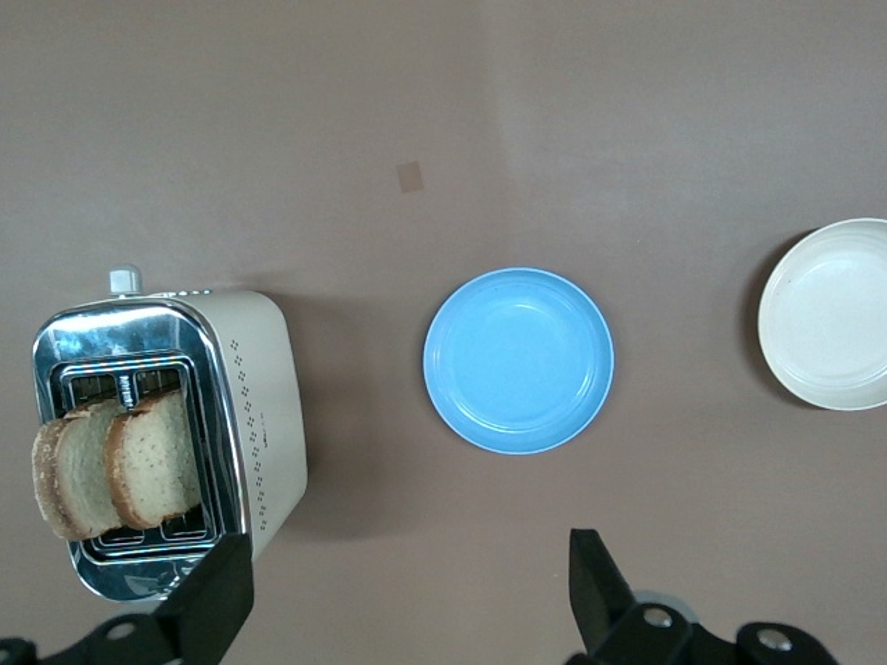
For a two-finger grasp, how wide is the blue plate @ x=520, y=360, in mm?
202 millimeters.

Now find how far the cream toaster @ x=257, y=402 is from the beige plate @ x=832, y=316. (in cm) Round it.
58 centimeters.

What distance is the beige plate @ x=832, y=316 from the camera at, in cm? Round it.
56 centimeters.

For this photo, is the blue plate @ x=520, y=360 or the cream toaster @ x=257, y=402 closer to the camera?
The cream toaster.

